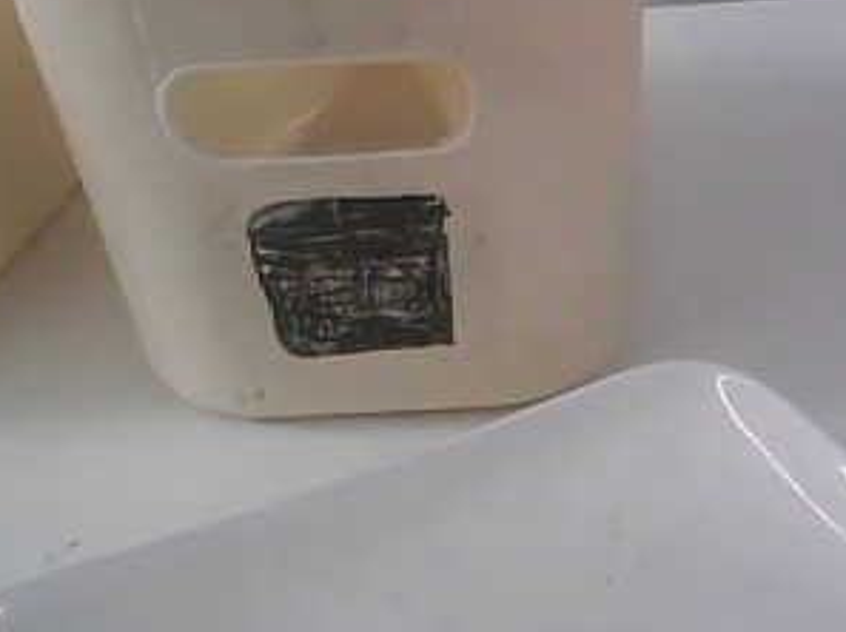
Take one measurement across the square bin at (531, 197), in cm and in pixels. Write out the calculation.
True span ≈ 14.6 cm
Edge pixels: (52, 95), (639, 95)
Span in the image = 639 - 52 = 587 px
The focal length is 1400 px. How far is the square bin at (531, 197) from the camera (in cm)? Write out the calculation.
Depth = focal length × true span / span in the image = 1400 × 14.6 / 587 = 34.8 cm
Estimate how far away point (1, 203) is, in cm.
48.7
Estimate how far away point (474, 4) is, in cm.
31.6
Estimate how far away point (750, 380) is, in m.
0.402
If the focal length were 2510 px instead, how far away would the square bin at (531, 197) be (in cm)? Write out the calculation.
Depth = focal length × true span / span in the image = 2510 × 14.6 / 587 = 62.4 cm
